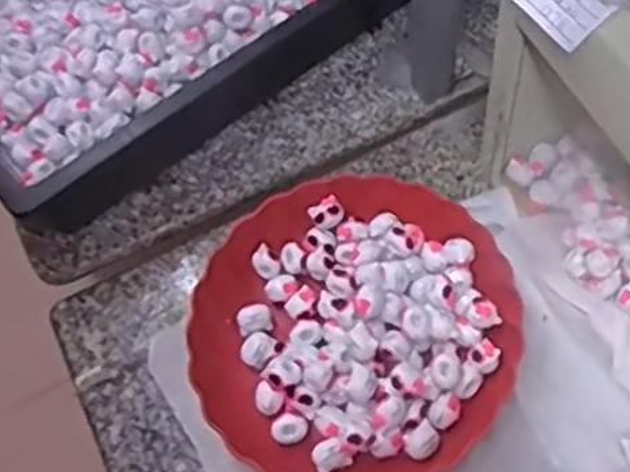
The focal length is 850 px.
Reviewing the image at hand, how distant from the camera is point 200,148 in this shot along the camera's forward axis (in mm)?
789

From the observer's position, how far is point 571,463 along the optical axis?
63.4 centimetres

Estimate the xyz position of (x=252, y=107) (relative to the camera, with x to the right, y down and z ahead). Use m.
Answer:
(-0.057, -0.119, 0.791)

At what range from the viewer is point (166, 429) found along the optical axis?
26.94 inches

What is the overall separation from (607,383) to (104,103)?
0.484 m

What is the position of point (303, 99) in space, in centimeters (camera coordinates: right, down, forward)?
(-1.0, -12.9, 80.1)

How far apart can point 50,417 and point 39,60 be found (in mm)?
930

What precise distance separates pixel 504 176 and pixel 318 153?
6.73 inches

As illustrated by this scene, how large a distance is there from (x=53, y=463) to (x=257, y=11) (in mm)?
1100

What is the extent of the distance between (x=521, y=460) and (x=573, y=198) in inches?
8.31

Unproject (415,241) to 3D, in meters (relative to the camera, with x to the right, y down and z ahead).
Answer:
(0.083, 0.004, 0.694)

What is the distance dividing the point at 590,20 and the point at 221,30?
407 millimetres

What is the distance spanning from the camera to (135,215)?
30.32 inches

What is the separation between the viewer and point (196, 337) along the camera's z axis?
664 mm

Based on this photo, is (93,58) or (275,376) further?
(93,58)

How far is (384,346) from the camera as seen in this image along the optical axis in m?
0.649

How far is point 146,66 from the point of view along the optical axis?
77.5cm

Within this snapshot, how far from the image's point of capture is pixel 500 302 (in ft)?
2.176

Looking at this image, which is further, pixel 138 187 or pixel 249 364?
pixel 138 187

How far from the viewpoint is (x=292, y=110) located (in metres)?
0.796
